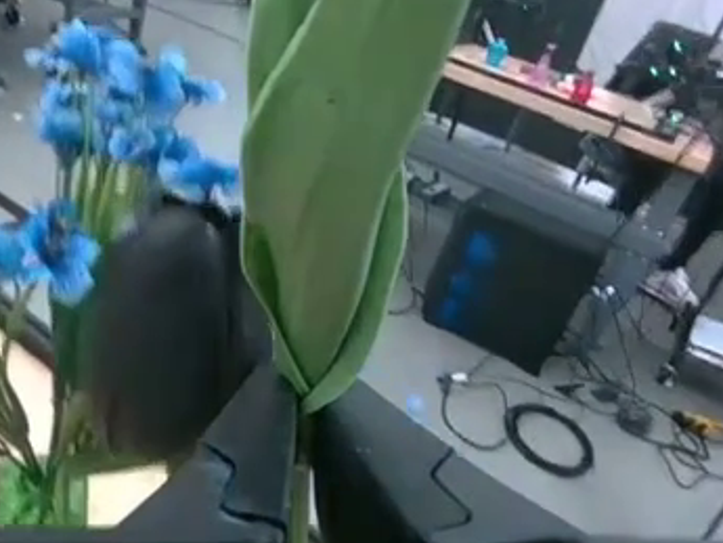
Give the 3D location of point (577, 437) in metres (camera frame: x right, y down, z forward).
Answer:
(0.649, 0.512, 2.242)

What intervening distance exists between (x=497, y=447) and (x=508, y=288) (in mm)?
579

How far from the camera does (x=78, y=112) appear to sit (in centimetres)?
29.7

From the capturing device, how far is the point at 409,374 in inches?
87.27

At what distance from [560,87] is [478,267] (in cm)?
71.7

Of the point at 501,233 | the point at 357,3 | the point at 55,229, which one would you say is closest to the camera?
the point at 357,3

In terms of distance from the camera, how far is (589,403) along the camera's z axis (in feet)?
7.984

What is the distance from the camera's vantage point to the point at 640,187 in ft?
8.420

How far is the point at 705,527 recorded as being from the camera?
209.0 cm

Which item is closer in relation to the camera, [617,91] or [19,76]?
[617,91]

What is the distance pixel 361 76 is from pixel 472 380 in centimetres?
229.2

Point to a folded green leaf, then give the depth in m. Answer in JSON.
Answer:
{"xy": [300, 380], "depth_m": 0.093}

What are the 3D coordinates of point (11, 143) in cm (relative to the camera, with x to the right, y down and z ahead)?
(-154.0, -56.6, 277.1)

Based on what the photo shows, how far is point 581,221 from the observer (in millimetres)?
2416

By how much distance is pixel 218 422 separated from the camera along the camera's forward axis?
0.078 meters

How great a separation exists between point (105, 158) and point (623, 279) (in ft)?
7.952

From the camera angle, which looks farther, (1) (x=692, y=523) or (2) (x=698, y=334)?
(2) (x=698, y=334)

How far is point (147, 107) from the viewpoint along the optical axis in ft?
0.966
